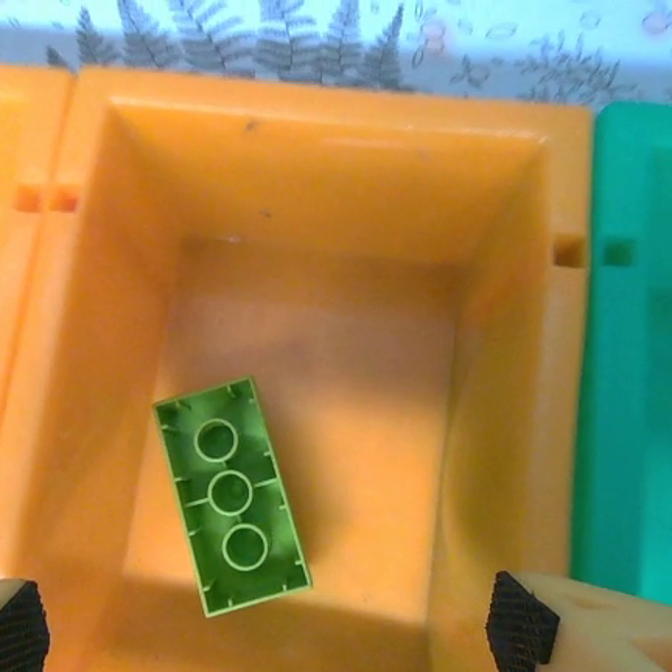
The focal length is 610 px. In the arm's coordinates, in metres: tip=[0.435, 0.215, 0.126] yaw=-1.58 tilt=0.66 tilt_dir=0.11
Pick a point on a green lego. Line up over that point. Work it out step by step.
Green lego: pixel (232, 495)
Going straight down, the gripper lands at: (291, 558)
Gap right in the image ≈ -0.016 m
Gap up in the image ≈ 0.018 m
Image right, in the arm's axes = (cos(yaw), sin(yaw)) = (cos(-1.58), sin(-1.58)) = (-0.009, -1.000)
Image up, in the arm's axes = (-sin(yaw), cos(yaw)) = (1.000, -0.009)
Move = gap right * image right + gap up * image up = -0.016 * (-0.009, -1.000) + 0.018 * (1.000, -0.009) = (0.018, 0.016) m
Target = tip + move = (0.435, 0.215) + (0.018, 0.016) = (0.453, 0.231) m
Length of the move = sqrt(0.018^2 + 0.016^2) = 0.024 m
Lined up before moving (within 0.02 m)? 0.024 >= 0.02, so no
